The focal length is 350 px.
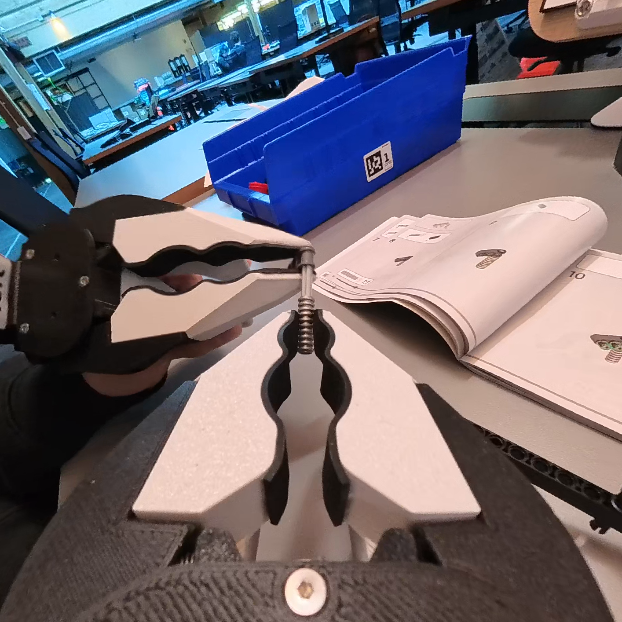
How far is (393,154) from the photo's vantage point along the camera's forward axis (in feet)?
1.444

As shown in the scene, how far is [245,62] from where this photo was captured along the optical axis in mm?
5069

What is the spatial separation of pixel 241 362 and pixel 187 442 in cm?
3.0

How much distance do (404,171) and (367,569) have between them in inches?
18.76

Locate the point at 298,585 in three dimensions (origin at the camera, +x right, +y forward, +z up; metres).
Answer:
(-0.002, 0.048, -0.040)

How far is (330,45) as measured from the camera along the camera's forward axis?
289.6 cm

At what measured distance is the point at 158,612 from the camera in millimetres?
43

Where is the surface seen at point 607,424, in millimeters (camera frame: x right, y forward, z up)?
(130, 153, -51)

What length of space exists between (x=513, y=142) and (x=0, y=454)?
0.559 meters

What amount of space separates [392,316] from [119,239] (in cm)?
18.0

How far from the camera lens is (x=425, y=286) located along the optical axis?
0.216 meters

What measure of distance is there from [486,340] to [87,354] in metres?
0.217

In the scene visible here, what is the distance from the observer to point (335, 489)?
6.9 cm

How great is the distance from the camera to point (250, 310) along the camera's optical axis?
163 mm

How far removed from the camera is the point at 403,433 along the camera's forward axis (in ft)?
0.252

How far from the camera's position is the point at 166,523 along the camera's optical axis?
2.29 inches

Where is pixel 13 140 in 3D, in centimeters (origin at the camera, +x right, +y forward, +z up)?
(-399.0, 495.3, 225.1)
